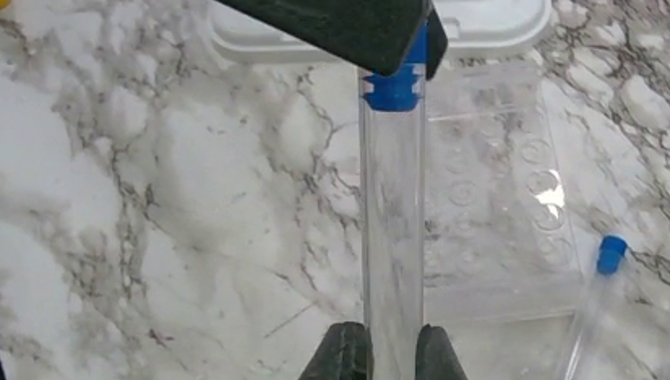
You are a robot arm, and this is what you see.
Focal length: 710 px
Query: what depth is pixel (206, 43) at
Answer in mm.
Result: about 474 mm
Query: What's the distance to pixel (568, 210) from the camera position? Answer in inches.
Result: about 14.0 in
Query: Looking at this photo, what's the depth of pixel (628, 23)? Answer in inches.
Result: about 16.4 in
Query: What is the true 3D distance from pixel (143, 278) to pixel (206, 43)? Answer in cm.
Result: about 16.9 cm
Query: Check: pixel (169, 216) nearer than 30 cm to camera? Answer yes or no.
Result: no
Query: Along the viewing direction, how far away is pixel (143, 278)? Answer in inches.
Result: about 15.1 in
